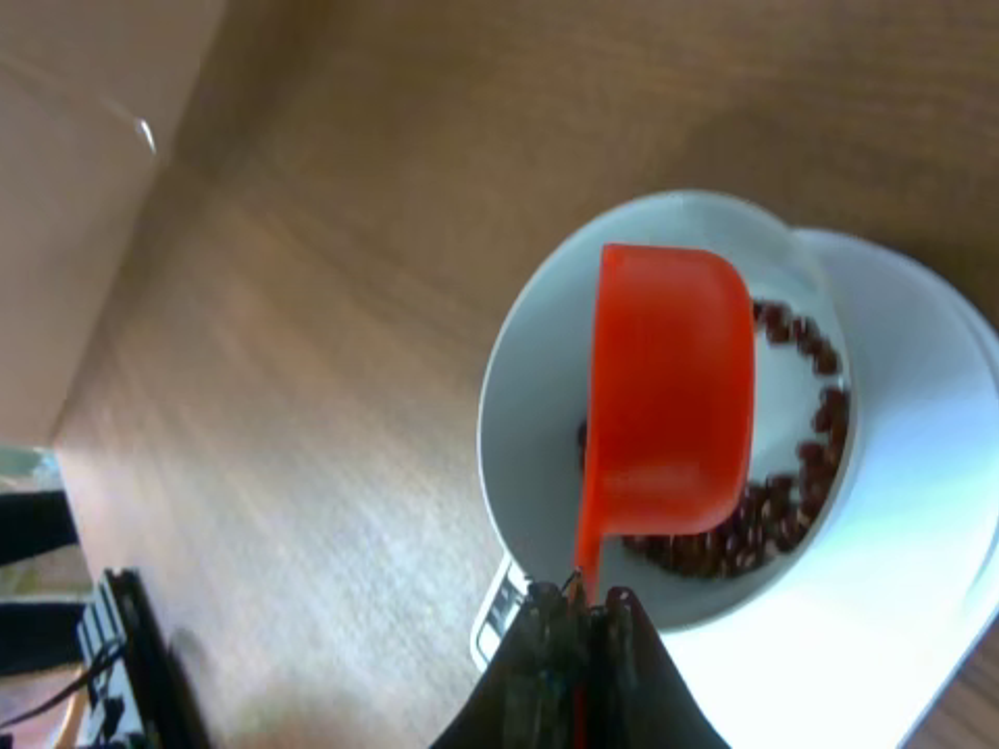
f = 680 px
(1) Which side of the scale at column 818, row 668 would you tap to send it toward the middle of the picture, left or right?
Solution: Right.
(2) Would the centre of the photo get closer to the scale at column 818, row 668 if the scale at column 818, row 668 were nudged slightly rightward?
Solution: No.
